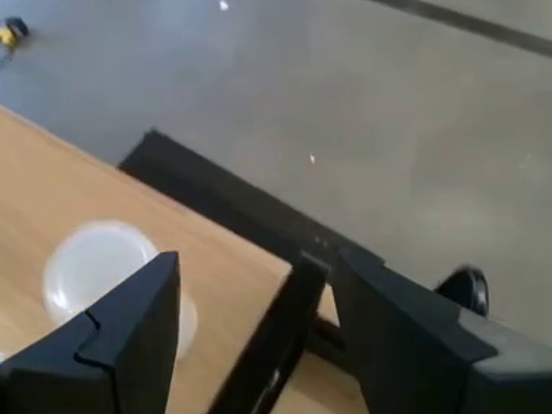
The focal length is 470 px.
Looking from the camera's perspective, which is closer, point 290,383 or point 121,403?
point 121,403

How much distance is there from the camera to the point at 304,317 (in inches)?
5.60

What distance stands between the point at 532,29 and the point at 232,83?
1.00 metres

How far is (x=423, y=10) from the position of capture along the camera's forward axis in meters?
1.65

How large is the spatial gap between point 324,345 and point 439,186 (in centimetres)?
113.9

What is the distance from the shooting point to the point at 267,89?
149.2 cm

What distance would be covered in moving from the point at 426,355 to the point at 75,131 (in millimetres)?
1521

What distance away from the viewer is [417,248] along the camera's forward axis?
1269 millimetres

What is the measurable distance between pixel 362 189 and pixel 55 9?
4.353 feet

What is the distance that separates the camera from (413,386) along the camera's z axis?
75 mm

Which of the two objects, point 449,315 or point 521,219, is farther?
point 521,219

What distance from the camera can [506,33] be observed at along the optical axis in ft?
5.24

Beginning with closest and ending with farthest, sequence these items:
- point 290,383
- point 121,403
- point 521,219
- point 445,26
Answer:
1. point 121,403
2. point 290,383
3. point 521,219
4. point 445,26

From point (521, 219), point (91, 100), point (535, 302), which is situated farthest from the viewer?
point (91, 100)

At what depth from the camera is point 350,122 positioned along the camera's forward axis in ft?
4.72

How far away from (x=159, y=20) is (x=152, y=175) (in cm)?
107.0

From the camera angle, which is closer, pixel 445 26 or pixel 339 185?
pixel 339 185

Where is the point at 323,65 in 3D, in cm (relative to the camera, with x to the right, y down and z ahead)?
(15.1, -46.6, 153.7)

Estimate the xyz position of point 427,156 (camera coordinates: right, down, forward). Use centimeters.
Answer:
(43.0, -14.5, 139.0)

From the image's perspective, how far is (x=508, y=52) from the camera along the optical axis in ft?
5.13

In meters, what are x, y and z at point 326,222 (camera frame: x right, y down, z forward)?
(0.131, 0.042, 1.293)

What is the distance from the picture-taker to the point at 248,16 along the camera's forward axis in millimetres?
1632

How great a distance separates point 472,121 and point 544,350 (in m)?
1.51
